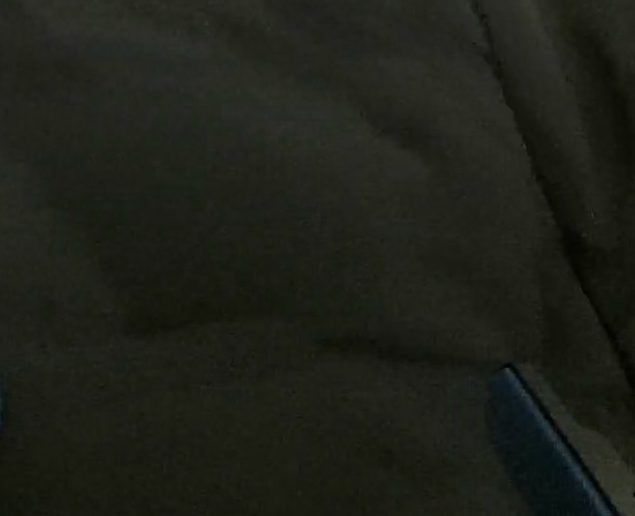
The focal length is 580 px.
What's the range from the camera to pixel <135, 317>?
(1) 26.0 centimeters (2) 12.5 centimeters
Answer: 2
How much distance separates the camera from pixel <188, 388>?
(1) 7.1 centimeters (2) 12.1 centimeters (3) 4.1 centimeters (4) 2.4 centimeters
Answer: 2
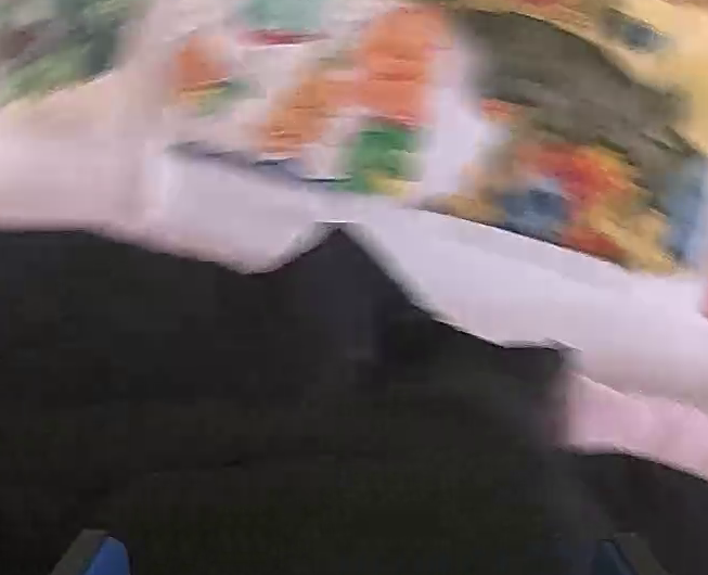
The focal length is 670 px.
What's the range from the camera to pixel <513, 260>?
(1) 56.5 centimeters (2) 91.6 centimeters
Answer: 1
How much distance separates the camera from pixel <506, 281>?
(1) 28.7 centimeters (2) 57.1 centimeters
Answer: 2
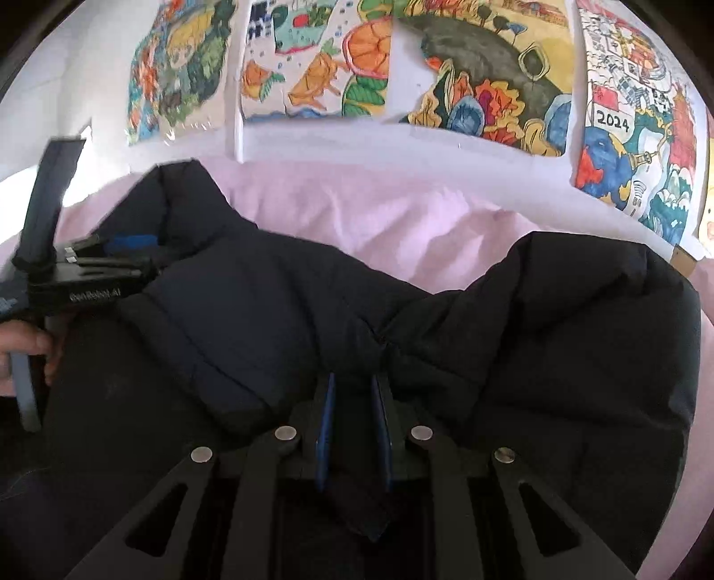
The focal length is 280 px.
What's the range from the camera to pixel <355, 299>?
(1) 8.4 centimeters (2) 14.6 centimeters (3) 2.8 centimeters (4) 4.8 centimeters
Answer: 2
How much distance separates the camera from pixel <378, 161>?
(1) 247.7 centimeters (2) 67.6 centimeters (3) 129.4 centimeters (4) 35.3 centimeters
Answer: 4
